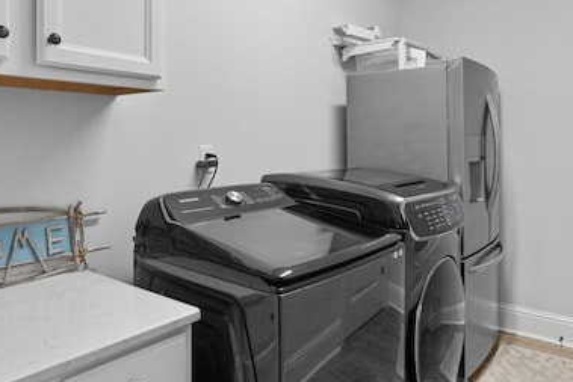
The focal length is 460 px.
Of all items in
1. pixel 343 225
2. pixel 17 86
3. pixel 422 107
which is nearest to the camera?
pixel 17 86

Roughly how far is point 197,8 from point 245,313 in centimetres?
143

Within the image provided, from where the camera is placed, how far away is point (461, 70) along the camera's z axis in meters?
2.43

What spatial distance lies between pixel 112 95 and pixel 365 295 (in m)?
1.17

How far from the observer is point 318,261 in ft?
4.56

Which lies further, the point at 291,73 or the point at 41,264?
the point at 291,73

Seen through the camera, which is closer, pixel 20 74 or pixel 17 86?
pixel 20 74

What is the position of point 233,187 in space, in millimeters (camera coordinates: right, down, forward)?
(-214, -20, 1892)

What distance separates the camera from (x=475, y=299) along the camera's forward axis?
2.66 m

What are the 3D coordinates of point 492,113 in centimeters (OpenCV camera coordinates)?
(130, -49, 285)

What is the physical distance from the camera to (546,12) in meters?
3.02

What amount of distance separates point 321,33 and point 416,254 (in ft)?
5.31

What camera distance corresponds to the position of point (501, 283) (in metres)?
3.31

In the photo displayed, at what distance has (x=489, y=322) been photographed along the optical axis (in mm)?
2915

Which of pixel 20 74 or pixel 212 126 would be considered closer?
pixel 20 74

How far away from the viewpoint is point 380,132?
2803 mm

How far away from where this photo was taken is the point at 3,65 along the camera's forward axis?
3.92ft

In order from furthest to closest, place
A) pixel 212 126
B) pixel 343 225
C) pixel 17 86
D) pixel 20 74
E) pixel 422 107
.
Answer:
pixel 422 107, pixel 212 126, pixel 343 225, pixel 17 86, pixel 20 74

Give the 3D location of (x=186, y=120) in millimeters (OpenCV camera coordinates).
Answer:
(-446, -325, 2051)

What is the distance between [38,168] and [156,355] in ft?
2.61

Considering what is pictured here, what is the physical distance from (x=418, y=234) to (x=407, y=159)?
90 centimetres

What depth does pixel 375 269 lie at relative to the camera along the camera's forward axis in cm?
160

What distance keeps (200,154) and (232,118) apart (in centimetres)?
28
